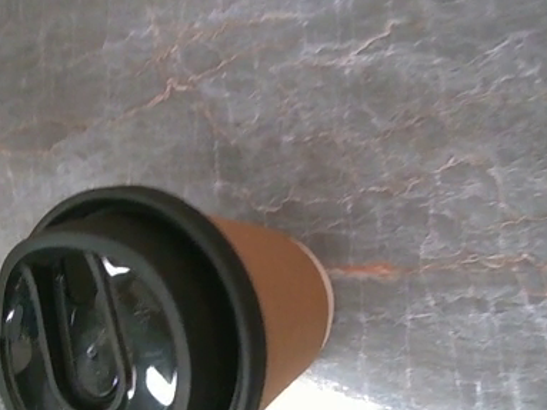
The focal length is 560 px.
Between point (179,359) and point (434,373), the object deeper in the scene is point (434,373).
The range from the camera to point (467,282) is 20cm.
Out of point (366,180) and point (543,363), the one further from the camera is point (366,180).
The actual distance between point (179,359) and point (450,310) is close to 12cm.
The camera sees point (450,310) at a depth of 20cm.
The direct distance between point (434,373) and point (366,180) works out to 8cm.
Point (306,202) has a depth from the camera of 23cm.
